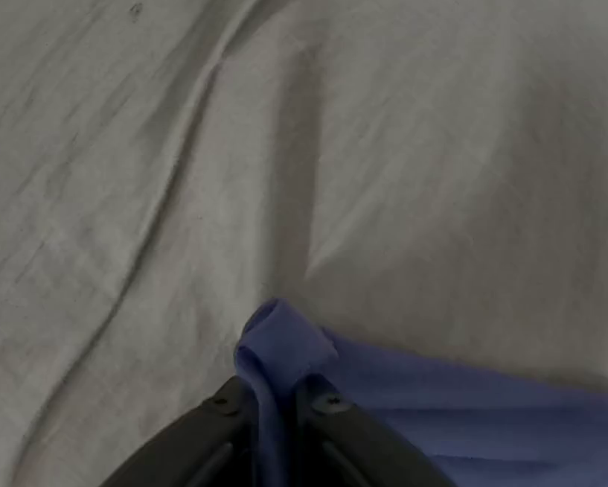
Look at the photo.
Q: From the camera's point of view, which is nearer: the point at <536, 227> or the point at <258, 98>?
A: point at <258, 98>
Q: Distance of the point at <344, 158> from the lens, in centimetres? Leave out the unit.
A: 12.0
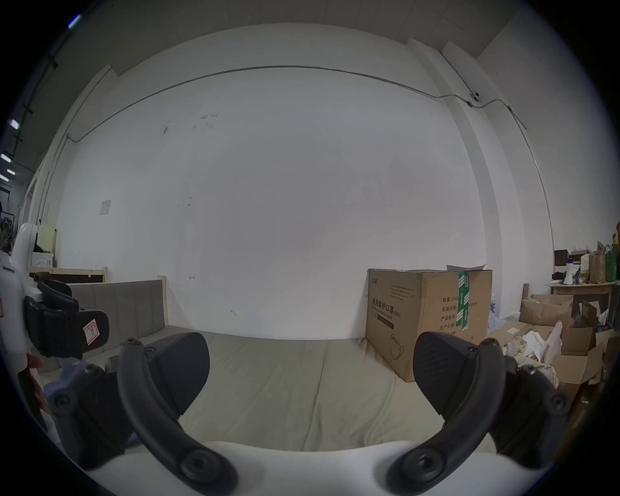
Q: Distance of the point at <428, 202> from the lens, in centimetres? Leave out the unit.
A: 132.6
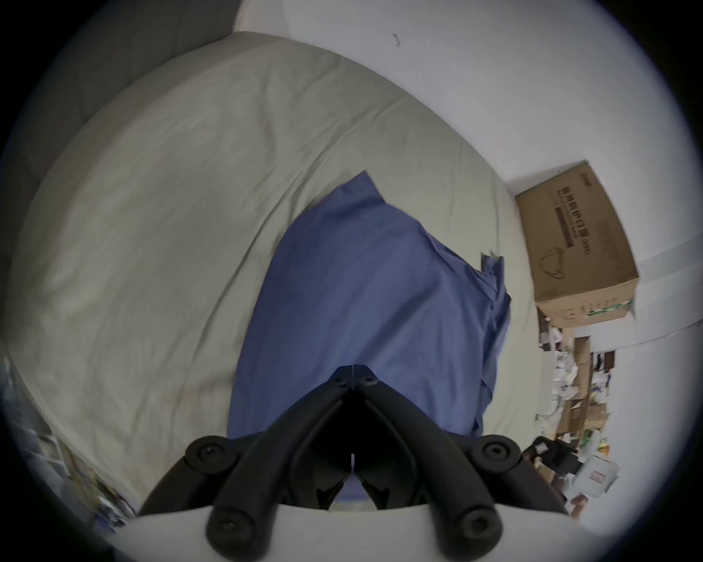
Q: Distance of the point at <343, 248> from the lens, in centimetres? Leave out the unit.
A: 24.6
